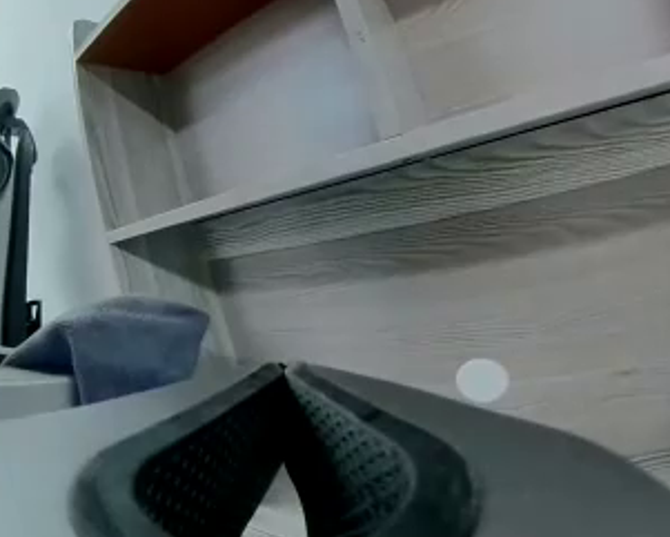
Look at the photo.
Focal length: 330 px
Say the depth of the spot at pixel [595, 321]. I need it in cm. 25.6 cm
What's the distance to the cloth at [121, 339] from the camera position (cm)? 14.7 cm
Is the separation between the spot at pixel [479, 304] and the camera under 40 cm? yes
Which has the larger depth value, the spot at pixel [105, 277] or the spot at pixel [355, 359]? the spot at pixel [105, 277]
